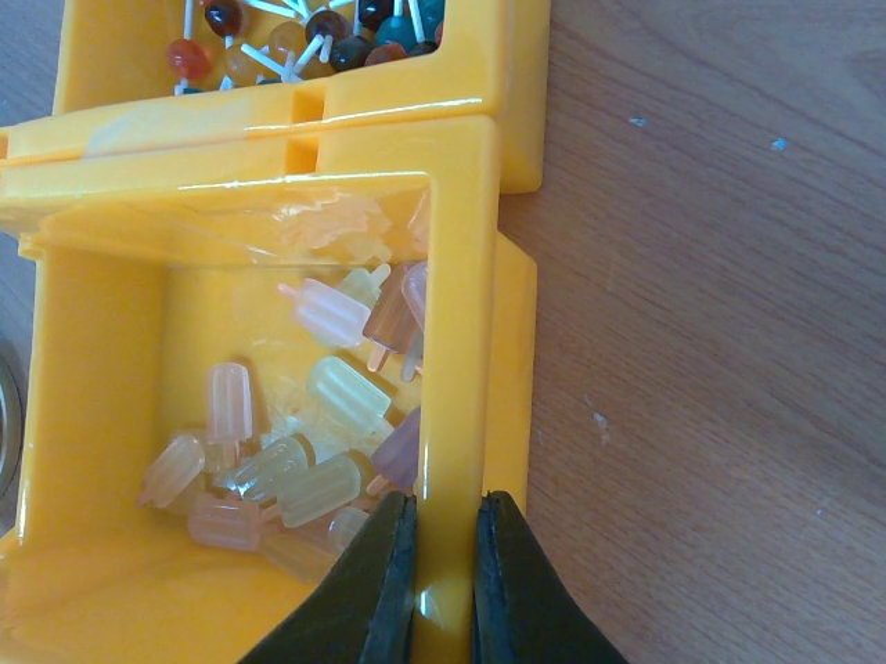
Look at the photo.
How far away does the yellow bin at column 161, row 249 sit from the point where this was shot? Roughly is fine. 172 mm.
In the wrist camera image, what side-to-side and up-down translation aligns the tool tip with the yellow bin at column 161, row 249? Roughly is fine. Left: 93 mm and up: 21 mm.
